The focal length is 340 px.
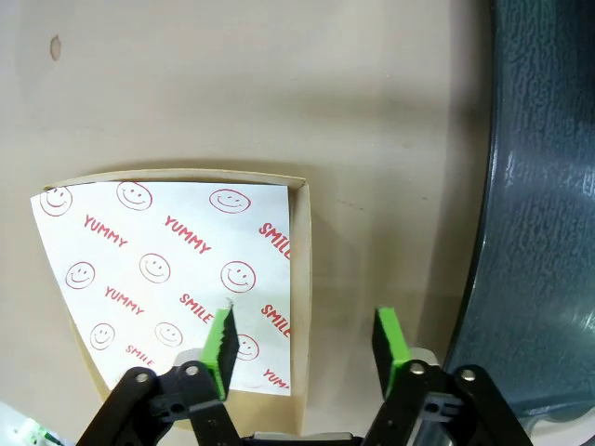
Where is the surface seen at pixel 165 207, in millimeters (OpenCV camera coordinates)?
(-60, -10, 144)

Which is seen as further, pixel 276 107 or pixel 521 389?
pixel 521 389

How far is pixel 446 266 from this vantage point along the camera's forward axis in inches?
6.06

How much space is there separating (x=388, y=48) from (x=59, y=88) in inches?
7.01

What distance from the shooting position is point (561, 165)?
127mm

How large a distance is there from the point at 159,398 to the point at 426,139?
14.3cm

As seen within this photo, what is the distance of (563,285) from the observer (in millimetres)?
143

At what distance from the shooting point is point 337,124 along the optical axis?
141 millimetres

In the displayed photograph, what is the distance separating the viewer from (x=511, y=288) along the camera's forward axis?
5.79 inches

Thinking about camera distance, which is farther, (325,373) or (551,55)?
(325,373)

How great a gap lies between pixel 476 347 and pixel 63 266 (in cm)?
22.2

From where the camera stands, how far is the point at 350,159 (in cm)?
14.5

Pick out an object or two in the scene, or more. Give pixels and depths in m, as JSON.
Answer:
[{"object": "empty lined box", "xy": [166, 269], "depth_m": 0.166}]

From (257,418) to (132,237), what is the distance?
0.413 feet

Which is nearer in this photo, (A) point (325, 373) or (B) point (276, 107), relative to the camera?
(B) point (276, 107)

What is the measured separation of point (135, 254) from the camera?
159 millimetres

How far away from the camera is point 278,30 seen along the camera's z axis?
132 mm

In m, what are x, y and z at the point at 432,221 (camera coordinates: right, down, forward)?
(0.063, -0.004, 0.149)
